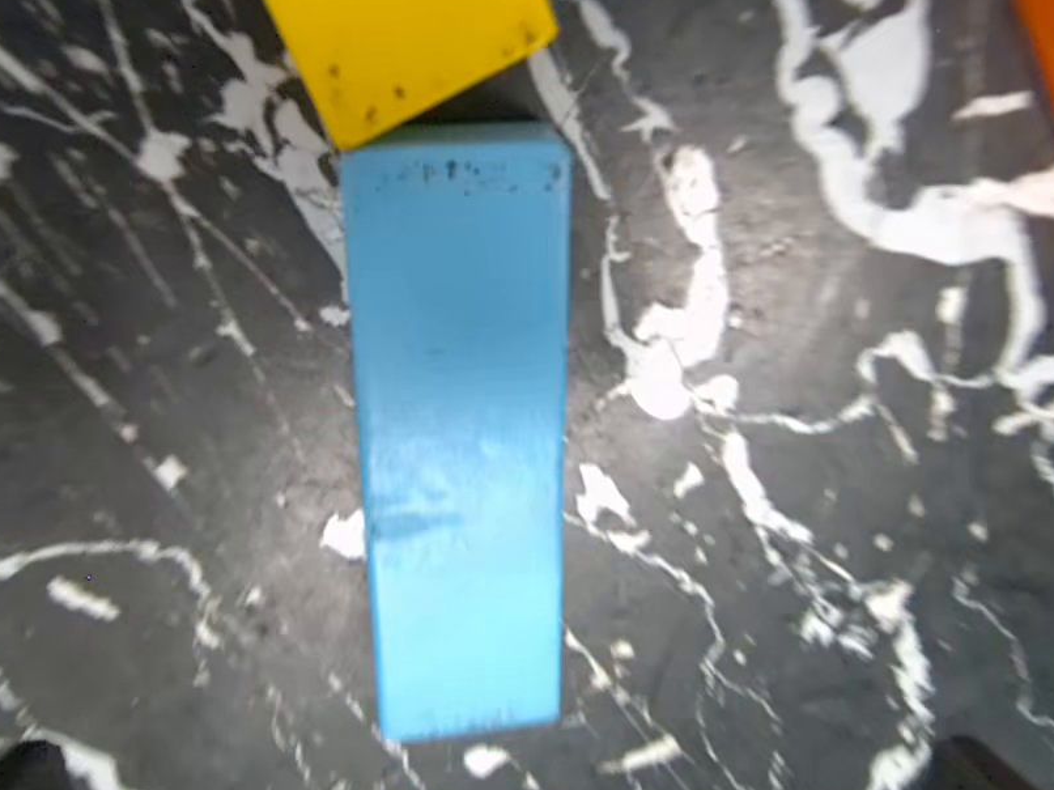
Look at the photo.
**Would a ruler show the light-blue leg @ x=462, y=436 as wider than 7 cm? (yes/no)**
No

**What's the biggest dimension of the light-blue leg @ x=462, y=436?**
I make the light-blue leg @ x=462, y=436 about 8.8 cm.

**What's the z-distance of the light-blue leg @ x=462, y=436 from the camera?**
That's 12.1 cm.

